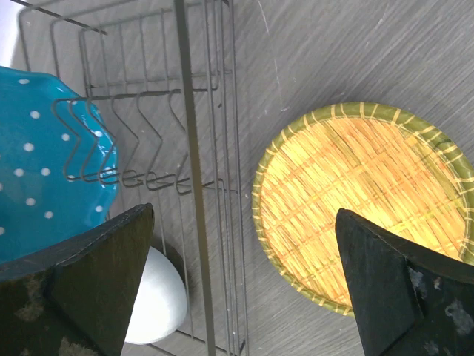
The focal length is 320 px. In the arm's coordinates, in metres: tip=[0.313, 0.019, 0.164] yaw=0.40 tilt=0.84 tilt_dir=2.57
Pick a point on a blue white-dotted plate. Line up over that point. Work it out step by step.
Blue white-dotted plate: at (7, 199)
Spot straight below the gripper: (334, 169)
Offset right in the picture ≈ -0.270 m
Offset up in the picture ≈ -0.036 m
Picture right, in the arm's axes = (cos(yaw), sin(yaw)) = (cos(0.40), sin(0.40)) = (0.921, 0.389)
Picture up, in the arm's axes = (-sin(yaw), cos(yaw)) = (-0.389, 0.921)
Move = offset right × picture right + offset up × picture up = -0.270 × (0.921, 0.389) + (-0.036) × (-0.389, 0.921) = (-0.235, -0.138) m
Target = tip + move = (0.313, 0.019) + (-0.235, -0.138) = (0.078, -0.119) m
Distance to move = √((-0.235)² + (-0.138)²) = 0.273 m
Lined up already (within 0.02 m)? 0.273 ≥ 0.02, so no
